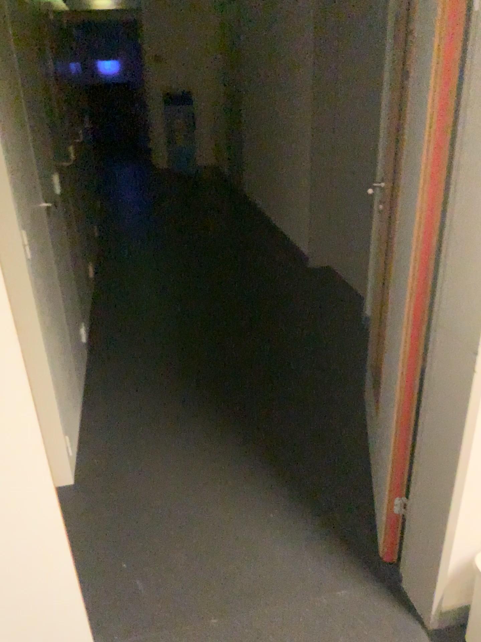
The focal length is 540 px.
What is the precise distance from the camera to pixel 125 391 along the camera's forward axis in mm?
2656

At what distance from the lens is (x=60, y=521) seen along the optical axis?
1.28 metres

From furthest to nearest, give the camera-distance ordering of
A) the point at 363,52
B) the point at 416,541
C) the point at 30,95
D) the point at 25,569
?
the point at 363,52 → the point at 30,95 → the point at 416,541 → the point at 25,569

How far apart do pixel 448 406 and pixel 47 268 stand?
63.3 inches

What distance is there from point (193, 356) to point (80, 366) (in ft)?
1.98

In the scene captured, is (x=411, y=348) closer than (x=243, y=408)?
Yes

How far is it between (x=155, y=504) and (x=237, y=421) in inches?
22.9

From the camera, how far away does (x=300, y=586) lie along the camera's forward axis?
5.35ft

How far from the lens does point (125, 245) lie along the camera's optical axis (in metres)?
4.71

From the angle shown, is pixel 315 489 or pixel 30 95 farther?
pixel 30 95

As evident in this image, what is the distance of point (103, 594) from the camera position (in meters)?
1.63

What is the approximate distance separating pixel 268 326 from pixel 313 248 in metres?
1.21

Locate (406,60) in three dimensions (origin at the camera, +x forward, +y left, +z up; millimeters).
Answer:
(1357, -421, 641)

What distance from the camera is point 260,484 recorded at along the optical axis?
80.4 inches

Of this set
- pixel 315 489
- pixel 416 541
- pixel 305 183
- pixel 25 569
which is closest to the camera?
pixel 25 569

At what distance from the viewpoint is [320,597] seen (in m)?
1.60

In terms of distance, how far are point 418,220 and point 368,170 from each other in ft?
6.64

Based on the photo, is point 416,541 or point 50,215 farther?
point 50,215

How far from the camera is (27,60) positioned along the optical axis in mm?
2334

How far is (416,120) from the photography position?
134 centimetres

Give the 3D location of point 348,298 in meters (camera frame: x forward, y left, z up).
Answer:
(3.53, -0.72, 0.10)

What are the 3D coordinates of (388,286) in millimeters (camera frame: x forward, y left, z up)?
(1537, -426, 80)

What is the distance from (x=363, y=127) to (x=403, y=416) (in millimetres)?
2241
